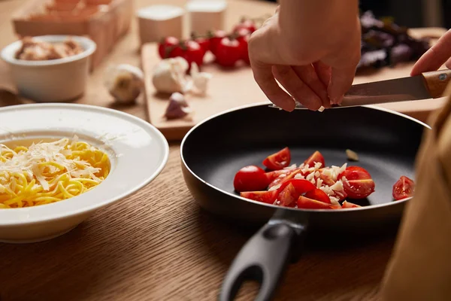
So how long's the cherry tomato at pixel (261, 196) (m)? Reply in plain English.
Answer: That's around 0.03m.
Compare the wooden cutting board at pixel (249, 91) with the cherry tomato at pixel (261, 196): which one is closer to the camera? Reply in plain English.
Answer: The cherry tomato, by the look of it.
